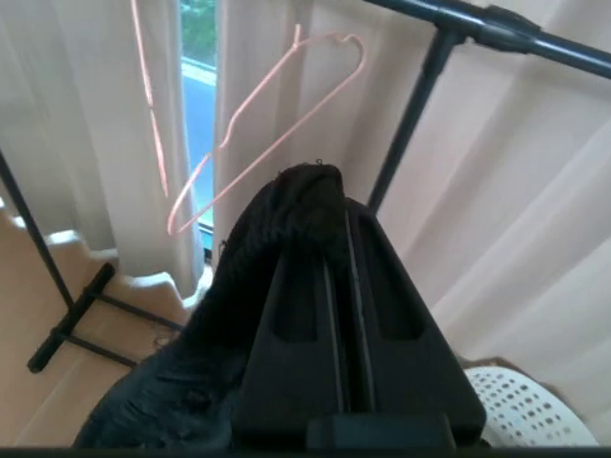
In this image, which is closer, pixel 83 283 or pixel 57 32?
pixel 57 32

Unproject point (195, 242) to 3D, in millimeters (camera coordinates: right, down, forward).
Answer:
(-318, 38, 1199)

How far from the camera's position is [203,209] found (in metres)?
1.054

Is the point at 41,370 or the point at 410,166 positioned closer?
the point at 410,166

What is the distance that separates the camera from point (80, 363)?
1.257 m

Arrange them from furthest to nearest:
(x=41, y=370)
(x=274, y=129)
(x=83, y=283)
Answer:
(x=83, y=283), (x=41, y=370), (x=274, y=129)

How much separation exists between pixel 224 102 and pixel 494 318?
2.540ft

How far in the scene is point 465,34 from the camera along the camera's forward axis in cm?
36.6

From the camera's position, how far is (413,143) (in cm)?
68.1

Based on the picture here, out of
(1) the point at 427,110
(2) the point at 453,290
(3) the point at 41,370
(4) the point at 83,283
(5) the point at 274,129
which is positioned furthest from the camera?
(4) the point at 83,283

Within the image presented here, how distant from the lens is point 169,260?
4.335 ft

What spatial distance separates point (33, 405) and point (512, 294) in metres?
1.304

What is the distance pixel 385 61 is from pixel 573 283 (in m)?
0.563

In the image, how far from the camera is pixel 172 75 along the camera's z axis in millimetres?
760

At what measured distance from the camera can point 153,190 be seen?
3.651ft

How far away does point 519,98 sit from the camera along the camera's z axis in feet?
2.055

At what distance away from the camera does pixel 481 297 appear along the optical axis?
96.3 cm

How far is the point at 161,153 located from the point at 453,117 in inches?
25.30

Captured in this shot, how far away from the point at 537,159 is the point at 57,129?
42.03 inches

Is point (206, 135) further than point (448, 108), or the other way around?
point (206, 135)

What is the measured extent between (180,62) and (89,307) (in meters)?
0.973

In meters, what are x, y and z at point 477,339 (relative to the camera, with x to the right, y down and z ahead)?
(0.442, 0.282, 1.066)

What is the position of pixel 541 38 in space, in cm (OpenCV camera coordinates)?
(19.8, -16.0, 34.8)
